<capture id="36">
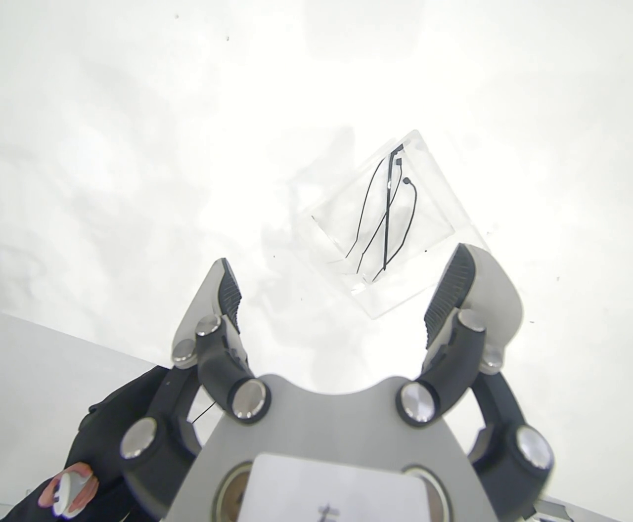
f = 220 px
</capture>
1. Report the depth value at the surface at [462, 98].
It's roughly 14.4 centimeters from the lens.
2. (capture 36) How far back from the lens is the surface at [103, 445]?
54.0 centimeters.
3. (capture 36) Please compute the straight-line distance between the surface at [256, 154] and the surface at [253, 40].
Roughly 6.7 centimeters.
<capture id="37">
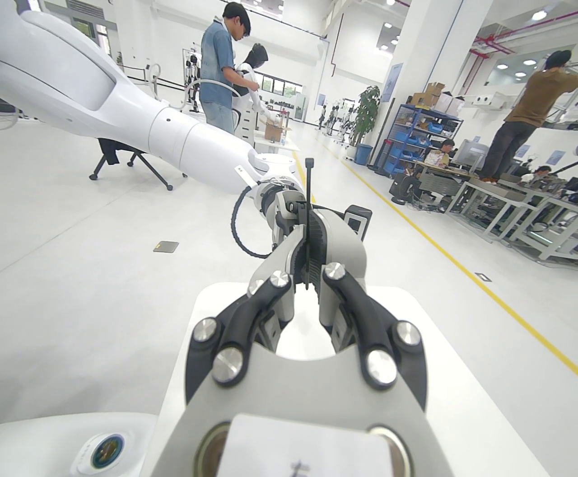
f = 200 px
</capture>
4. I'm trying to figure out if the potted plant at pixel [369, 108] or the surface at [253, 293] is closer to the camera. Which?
The surface at [253, 293] is closer to the camera.
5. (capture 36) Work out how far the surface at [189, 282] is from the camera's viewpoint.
Looks like 21.3 centimeters.
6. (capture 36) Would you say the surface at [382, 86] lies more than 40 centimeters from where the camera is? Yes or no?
No.
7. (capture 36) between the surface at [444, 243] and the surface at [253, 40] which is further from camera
Farther: the surface at [444, 243]
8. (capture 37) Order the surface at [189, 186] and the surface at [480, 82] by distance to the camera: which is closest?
It looks like the surface at [189, 186] is nearer.
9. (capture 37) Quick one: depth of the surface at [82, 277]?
About 111.3 centimeters from the camera.
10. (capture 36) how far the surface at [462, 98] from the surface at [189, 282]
It comes to 27.0 centimeters.
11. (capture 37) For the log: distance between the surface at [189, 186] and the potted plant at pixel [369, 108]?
About 458.8 centimeters apart.
